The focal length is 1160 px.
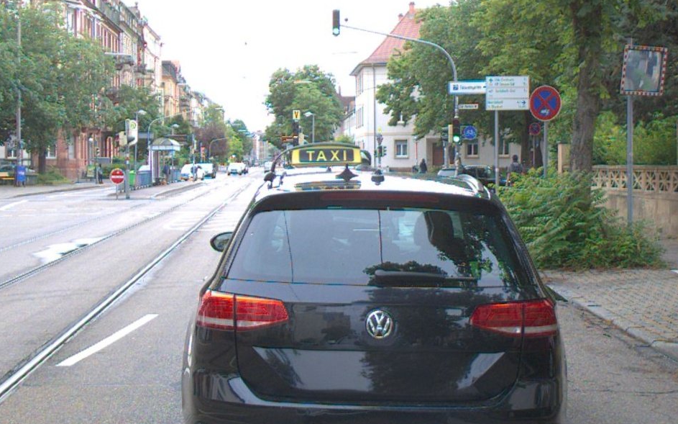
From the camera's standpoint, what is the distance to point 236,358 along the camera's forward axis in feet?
15.5

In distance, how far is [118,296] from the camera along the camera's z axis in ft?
44.9

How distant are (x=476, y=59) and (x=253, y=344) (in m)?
53.2

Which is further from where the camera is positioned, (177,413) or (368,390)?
(177,413)

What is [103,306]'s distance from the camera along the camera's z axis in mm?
12554

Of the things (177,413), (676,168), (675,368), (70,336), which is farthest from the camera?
(676,168)

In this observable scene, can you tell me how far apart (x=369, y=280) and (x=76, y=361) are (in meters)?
4.88

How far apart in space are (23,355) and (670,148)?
18.7m

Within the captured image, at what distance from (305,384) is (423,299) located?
1.89ft

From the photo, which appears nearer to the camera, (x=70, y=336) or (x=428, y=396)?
(x=428, y=396)

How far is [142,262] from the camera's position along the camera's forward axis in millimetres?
18140

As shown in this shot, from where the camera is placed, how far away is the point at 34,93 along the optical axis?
69961mm

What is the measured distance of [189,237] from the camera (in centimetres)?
2430

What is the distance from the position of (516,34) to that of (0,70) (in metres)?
32.4

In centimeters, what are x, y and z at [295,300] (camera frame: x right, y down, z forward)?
(-17, 33, 459)

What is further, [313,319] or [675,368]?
[675,368]

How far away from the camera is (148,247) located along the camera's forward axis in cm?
2138

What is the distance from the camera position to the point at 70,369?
8541 mm

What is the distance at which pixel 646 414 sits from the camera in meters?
7.58

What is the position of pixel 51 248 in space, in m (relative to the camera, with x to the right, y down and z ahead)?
(-5.23, 0.64, 21.20)

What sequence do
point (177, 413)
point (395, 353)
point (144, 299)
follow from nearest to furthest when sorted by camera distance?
1. point (395, 353)
2. point (177, 413)
3. point (144, 299)

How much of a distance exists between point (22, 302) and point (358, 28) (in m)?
27.4

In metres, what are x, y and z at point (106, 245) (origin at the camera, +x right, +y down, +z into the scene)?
(-4.43, 0.59, 22.14)
